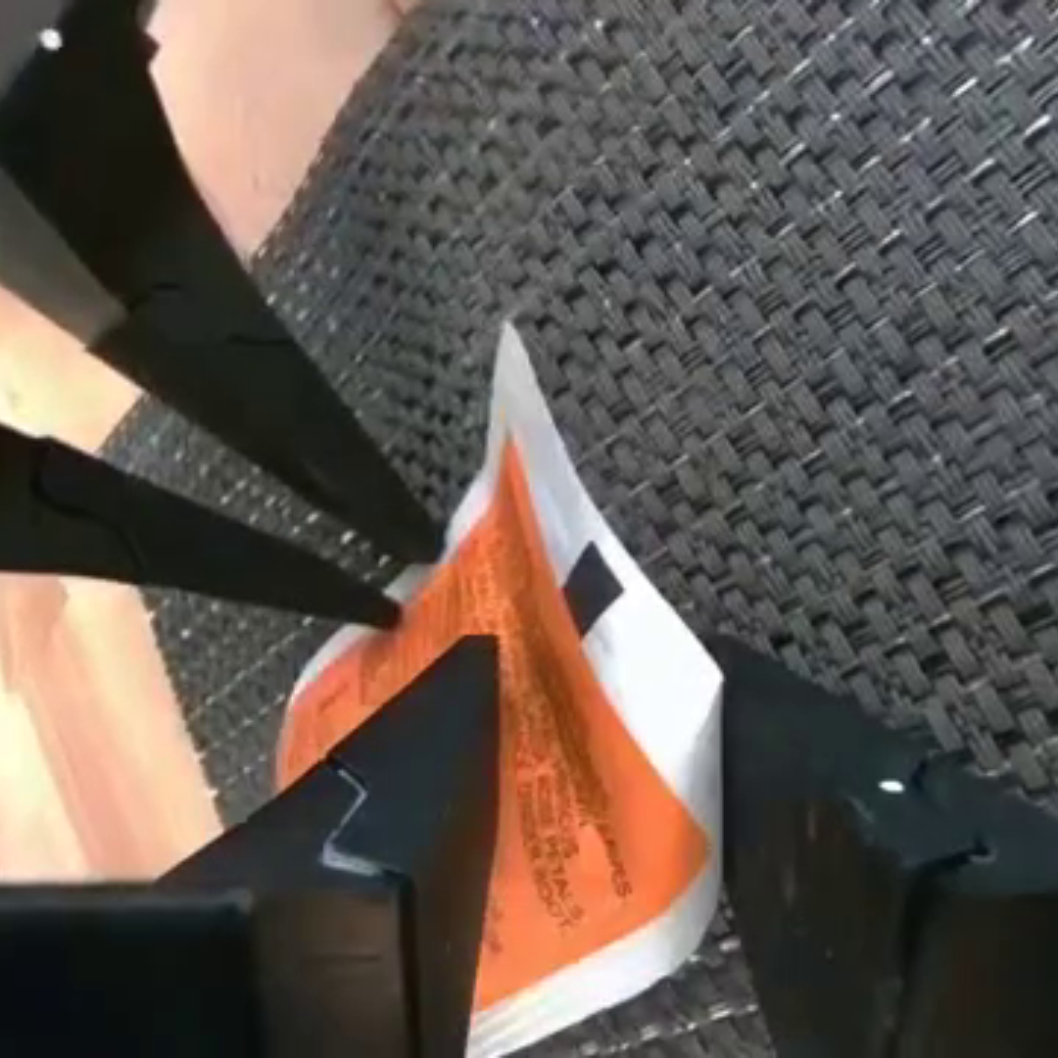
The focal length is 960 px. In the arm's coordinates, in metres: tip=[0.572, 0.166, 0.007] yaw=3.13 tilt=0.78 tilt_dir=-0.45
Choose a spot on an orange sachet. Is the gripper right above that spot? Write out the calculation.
Orange sachet: pixel (524, 739)
Going straight down, the gripper lands at: (614, 686)
Gap right in the picture: about -0.011 m
Gap up in the picture: about -0.008 m
Picture right, in the arm's axes = (cos(yaw), sin(yaw)) = (cos(3.13), sin(3.13)) = (-1.000, 0.012)
Picture up, in the arm's axes = (-sin(yaw), cos(yaw)) = (-0.012, -1.000)
Move = gap right * picture right + gap up * picture up = -0.011 * (-1.000, 0.012) + (-0.008) * (-0.012, -1.000) = (0.011, 0.008) m
Target = tip + move = (0.572, 0.166) + (0.011, 0.008) = (0.583, 0.174) m
Distance to move = sqrt(0.011^2 + 0.008^2) = 0.014 m
Lined up (within 0.02 m)? 0.014 < 0.02, so yes
